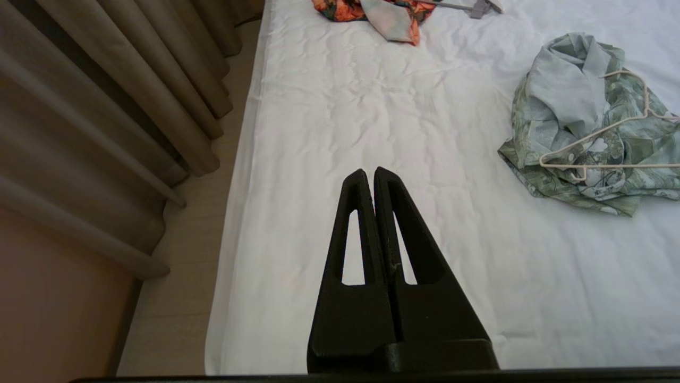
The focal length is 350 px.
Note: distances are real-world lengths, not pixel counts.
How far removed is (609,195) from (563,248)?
109mm

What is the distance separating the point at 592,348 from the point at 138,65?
130.5 cm

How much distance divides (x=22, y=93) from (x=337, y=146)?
0.81 meters

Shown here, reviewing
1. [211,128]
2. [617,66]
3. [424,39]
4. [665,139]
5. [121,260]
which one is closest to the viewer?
[665,139]

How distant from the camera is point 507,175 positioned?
2.057 ft

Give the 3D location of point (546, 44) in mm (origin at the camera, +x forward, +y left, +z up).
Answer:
(661, -402, 295)

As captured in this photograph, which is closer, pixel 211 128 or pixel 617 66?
pixel 617 66

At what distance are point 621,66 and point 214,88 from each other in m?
1.55

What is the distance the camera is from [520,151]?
1.961 ft

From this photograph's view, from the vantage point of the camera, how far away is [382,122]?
0.76 metres

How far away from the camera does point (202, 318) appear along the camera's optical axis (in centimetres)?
131.2

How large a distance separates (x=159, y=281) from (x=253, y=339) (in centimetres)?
104.3

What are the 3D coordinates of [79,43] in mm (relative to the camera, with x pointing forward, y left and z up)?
(933, 712, 421)

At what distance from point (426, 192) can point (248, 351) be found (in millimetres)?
422

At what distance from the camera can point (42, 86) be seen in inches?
32.82

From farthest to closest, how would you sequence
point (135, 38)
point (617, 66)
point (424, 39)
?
point (135, 38), point (424, 39), point (617, 66)

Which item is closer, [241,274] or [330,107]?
[241,274]

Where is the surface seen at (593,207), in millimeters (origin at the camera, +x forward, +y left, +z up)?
(543, -404, -16)

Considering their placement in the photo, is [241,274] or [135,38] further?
[135,38]

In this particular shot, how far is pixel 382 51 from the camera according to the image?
873 mm

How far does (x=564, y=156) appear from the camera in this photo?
1.863ft

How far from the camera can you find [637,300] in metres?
0.48

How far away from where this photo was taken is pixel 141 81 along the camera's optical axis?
109.8 centimetres
